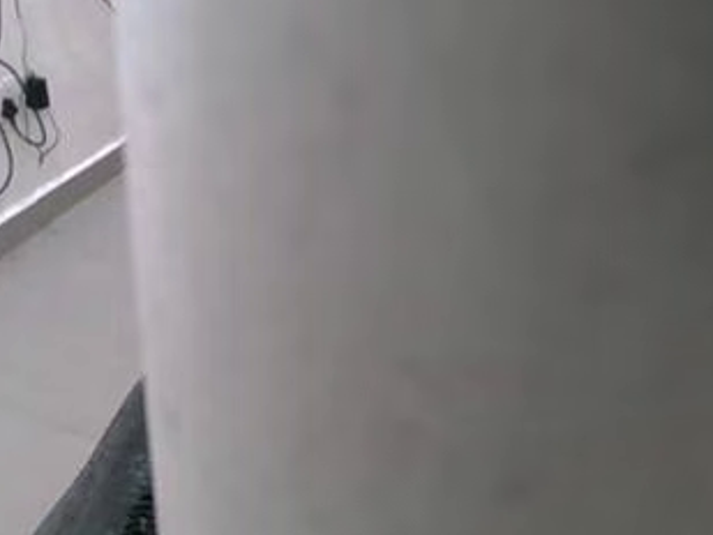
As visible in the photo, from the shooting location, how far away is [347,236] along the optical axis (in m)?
0.05

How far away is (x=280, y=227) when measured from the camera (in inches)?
1.92

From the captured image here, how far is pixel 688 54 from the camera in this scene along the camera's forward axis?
0.04 meters

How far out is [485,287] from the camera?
0.05m

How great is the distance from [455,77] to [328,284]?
1.3cm

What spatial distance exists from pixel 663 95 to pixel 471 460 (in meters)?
0.02

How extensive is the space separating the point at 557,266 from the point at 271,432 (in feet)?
0.06

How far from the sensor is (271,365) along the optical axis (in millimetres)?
52

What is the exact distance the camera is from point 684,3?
0.04 meters

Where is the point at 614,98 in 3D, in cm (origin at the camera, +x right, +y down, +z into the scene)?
(1.2, -0.8, 4.2)

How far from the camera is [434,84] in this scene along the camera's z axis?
0.143 feet

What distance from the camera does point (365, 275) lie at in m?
0.05

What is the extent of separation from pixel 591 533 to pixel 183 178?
3.0 centimetres

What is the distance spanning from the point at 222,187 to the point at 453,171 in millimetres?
13

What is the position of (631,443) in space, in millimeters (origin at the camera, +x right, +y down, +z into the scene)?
(14, 9, 49)

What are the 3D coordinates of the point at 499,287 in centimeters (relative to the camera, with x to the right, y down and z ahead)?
(0.7, 0.1, 4.6)

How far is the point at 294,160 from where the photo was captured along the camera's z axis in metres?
0.05
